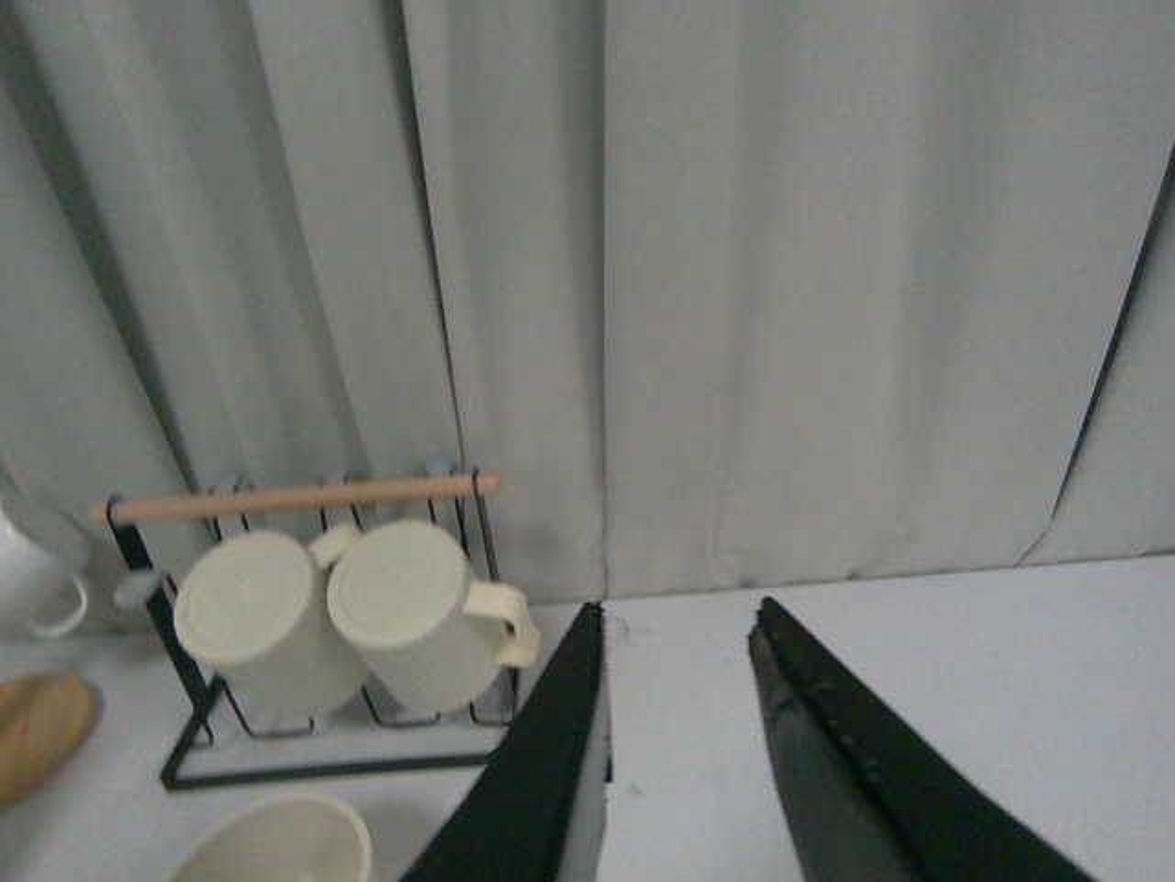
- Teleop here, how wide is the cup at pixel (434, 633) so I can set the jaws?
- Approximately 0.071 m
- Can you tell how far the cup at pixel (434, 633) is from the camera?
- Approximately 0.369 m
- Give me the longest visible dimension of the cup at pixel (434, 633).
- Approximately 0.114 m
